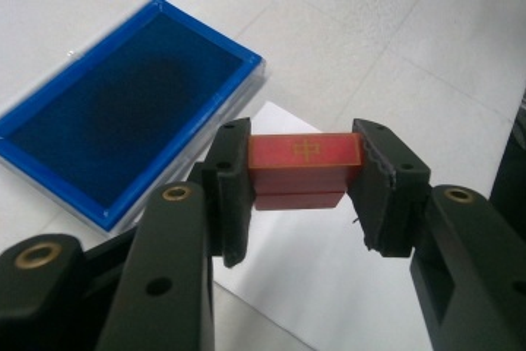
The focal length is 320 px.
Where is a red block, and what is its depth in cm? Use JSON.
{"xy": [303, 164], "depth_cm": 7.9}
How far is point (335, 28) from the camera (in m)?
0.239
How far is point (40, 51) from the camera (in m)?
0.196
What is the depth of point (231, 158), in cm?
7.5
